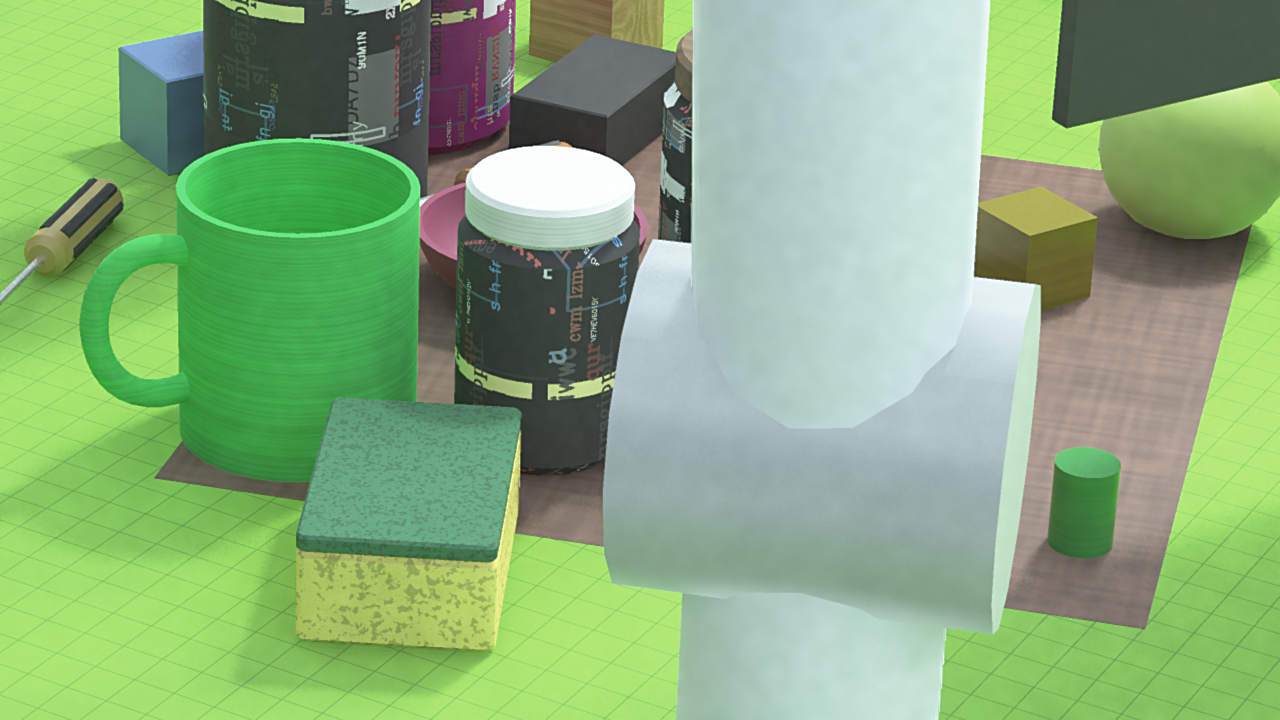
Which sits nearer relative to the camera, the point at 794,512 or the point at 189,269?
the point at 794,512

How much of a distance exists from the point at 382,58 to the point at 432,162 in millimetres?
106

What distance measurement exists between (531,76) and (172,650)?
50.0cm

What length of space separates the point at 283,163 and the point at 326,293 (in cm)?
8.1

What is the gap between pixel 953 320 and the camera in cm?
100.9

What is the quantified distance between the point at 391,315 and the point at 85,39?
1.358ft

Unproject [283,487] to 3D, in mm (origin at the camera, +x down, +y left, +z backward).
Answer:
(44, 122, -1382)

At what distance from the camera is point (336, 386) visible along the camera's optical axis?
1373 millimetres

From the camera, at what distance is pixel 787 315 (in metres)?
0.99

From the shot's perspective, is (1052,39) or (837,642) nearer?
(837,642)

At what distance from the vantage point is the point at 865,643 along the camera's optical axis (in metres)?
1.05

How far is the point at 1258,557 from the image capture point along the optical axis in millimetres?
1365

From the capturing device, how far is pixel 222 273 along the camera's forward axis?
135.8 cm

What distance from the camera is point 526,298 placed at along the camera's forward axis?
1.36 metres

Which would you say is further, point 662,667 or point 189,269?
point 189,269

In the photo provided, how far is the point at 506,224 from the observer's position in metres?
1.35

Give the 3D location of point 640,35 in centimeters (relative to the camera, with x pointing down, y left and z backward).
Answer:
(-14.0, 0.0, -173.6)
